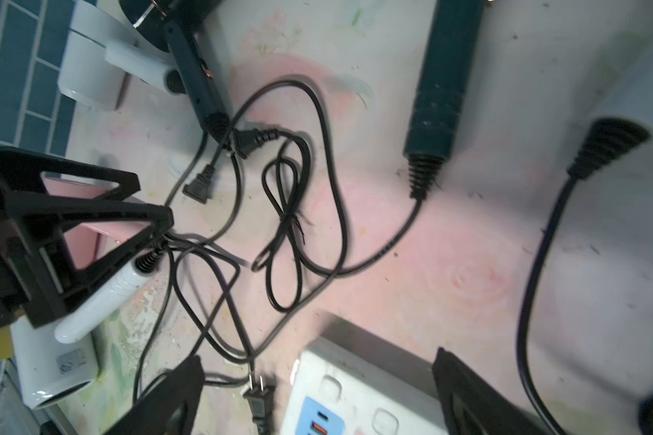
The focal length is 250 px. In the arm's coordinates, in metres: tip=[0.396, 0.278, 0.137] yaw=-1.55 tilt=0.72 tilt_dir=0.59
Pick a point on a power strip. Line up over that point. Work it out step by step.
Power strip: at (346, 399)
Spot straight below the gripper: (375, 307)
Offset right in the picture ≈ -0.017 m
Offset up in the picture ≈ -0.057 m
Picture right, in the arm's axes = (cos(yaw), sin(yaw)) = (cos(-1.55), sin(-1.55)) = (0.021, -1.000)
Picture up, in the arm's axes = (-sin(yaw), cos(yaw)) = (1.000, 0.021)
Move = offset right × picture right + offset up × picture up = -0.017 × (0.021, -1.000) + (-0.057) × (1.000, 0.021) = (-0.057, 0.016) m
Goal = tip + move = (0.396, 0.278) + (-0.057, 0.016) = (0.339, 0.294) m
Length of the move = √((-0.057)² + 0.016²) = 0.059 m
Already lined up (within 0.02 m)? 0.059 ≥ 0.02, so no
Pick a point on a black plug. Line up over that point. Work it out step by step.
Black plug: at (258, 396)
Spot straight below the gripper: (375, 307)
Offset right in the picture ≈ -0.108 m
Offset up in the picture ≈ -0.083 m
Picture right, in the arm's axes = (cos(yaw), sin(yaw)) = (cos(-1.55), sin(-1.55)) = (0.021, -1.000)
Picture up, in the arm's axes = (-sin(yaw), cos(yaw)) = (1.000, 0.021)
Move = offset right × picture right + offset up × picture up = -0.108 × (0.021, -1.000) + (-0.083) × (1.000, 0.021) = (-0.085, 0.106) m
Goal = tip + move = (0.396, 0.278) + (-0.085, 0.106) = (0.311, 0.384) m
Length of the move = √((-0.085)² + 0.106²) = 0.136 m
Already lined up (within 0.02 m)? 0.136 ≥ 0.02, so no
